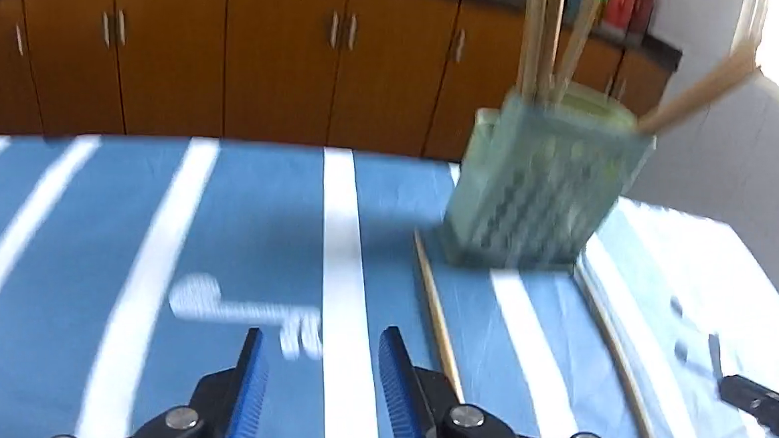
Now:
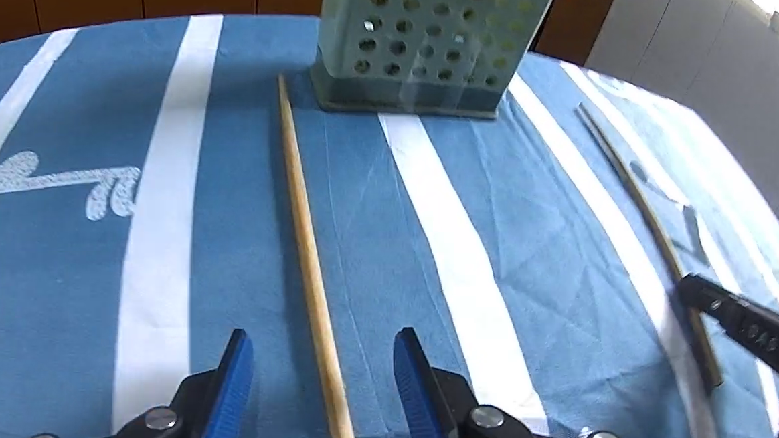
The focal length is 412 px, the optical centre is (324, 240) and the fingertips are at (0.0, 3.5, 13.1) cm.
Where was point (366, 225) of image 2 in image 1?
[488, 373]
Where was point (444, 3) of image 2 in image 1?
[553, 193]
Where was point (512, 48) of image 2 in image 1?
[594, 222]
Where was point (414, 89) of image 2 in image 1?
[519, 255]
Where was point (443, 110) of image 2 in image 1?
[536, 267]
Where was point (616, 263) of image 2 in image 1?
[650, 392]
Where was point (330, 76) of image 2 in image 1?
[460, 246]
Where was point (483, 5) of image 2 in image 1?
[580, 194]
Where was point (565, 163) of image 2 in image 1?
[619, 310]
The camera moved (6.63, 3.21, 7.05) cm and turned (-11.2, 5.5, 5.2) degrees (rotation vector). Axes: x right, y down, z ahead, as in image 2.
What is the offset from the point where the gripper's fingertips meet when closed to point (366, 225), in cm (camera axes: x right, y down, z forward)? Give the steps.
Same point in image 1: (488, 373)
Lens distortion: too large to triangulate
Estimated depth ≈ 18.7 cm
Right of the camera = (x - centre x) * depth / focal length = (366 - 324) * 18.7 / 412 = 1.9 cm
Down from the camera = (y - centre y) * depth / focal length = (225 - 240) * 18.7 / 412 = -0.7 cm
Offset = (right, down, depth) - fingertips = (1.9, -0.7, 18.7) - (0.0, 3.5, 13.1) = (1.9, -4.2, 5.6) cm
Would the fingertips close on that exact spot? no
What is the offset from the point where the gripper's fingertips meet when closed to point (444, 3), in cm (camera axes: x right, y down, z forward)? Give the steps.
Same point in image 1: (553, 193)
Lens distortion: too large to triangulate
Estimated depth ≈ 18.9 cm
Right of the camera ≈ 6.5 cm
Down from the camera ≈ -12.9 cm
Offset = (right, down, depth) - fingertips = (6.5, -12.9, 18.9) - (0.0, 3.5, 13.1) = (6.5, -16.4, 5.8) cm
Would the fingertips close on that exact spot? no
